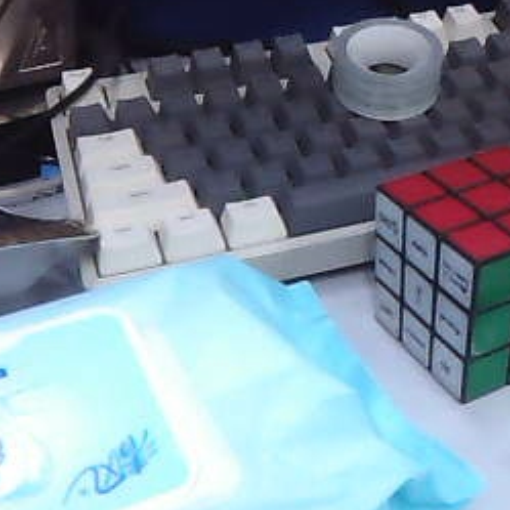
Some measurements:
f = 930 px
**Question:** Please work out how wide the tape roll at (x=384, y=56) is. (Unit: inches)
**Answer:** 1.8in.

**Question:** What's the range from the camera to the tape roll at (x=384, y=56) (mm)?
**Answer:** 410mm.

